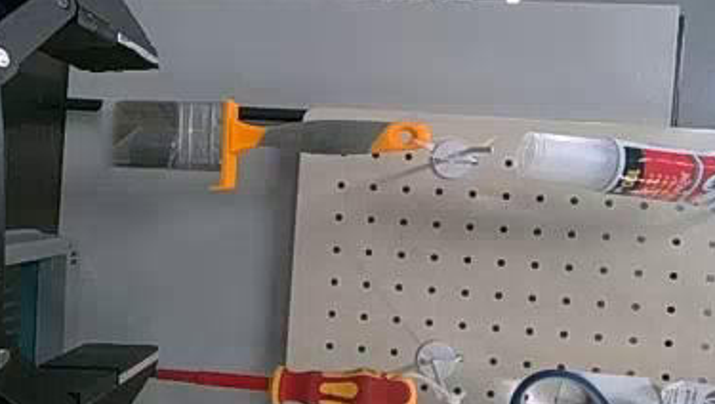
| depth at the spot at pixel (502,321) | 36 cm |
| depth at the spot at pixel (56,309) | 40 cm |
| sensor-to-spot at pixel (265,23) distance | 41 cm |
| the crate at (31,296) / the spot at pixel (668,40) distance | 65 cm |
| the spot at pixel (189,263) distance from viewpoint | 41 cm |
